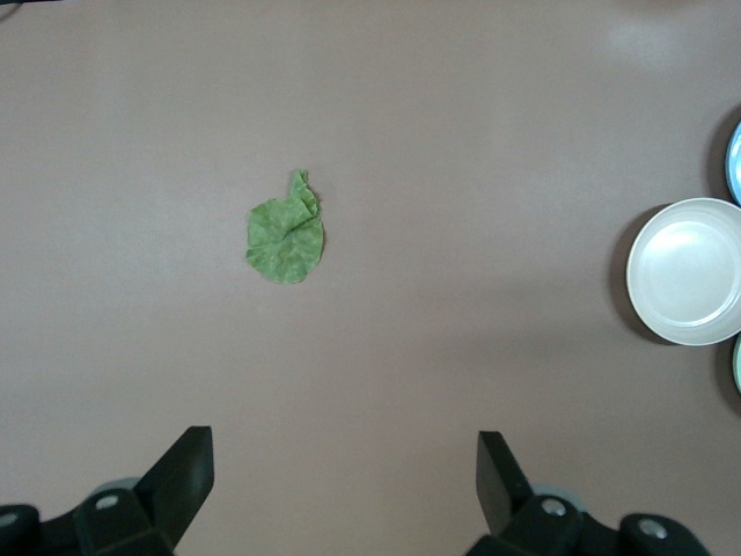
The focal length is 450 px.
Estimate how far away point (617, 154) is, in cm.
60.6
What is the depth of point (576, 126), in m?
0.60
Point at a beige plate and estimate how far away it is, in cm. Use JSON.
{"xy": [686, 270], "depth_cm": 60.7}
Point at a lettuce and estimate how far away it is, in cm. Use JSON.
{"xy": [286, 232], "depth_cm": 59.2}
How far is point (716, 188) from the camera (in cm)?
61.2
